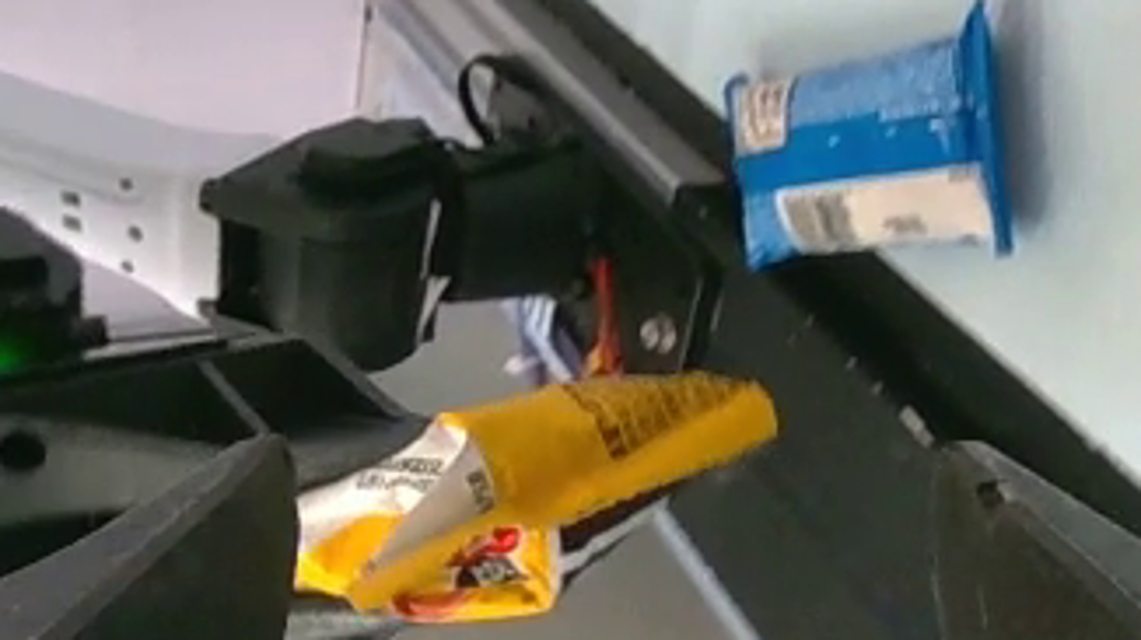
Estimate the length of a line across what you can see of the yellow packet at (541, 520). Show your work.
Actual span ≈ 2.8 cm
Edge pixels: (511, 400), (559, 586)
Span in the image = sqrt((559 - 511)^2 + (586 - 400)^2) = 192 px
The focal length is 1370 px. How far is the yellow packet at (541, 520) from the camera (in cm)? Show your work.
Depth = focal length * actual span / span in the image = 1370 * 2.8 / 192 = 20.0 cm
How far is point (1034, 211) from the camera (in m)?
0.353
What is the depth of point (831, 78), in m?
0.396
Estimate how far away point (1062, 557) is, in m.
0.107
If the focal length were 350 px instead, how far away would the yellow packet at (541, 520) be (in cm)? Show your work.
Depth = focal length * actual span / span in the image = 350 * 2.8 / 192 = 5.1 cm
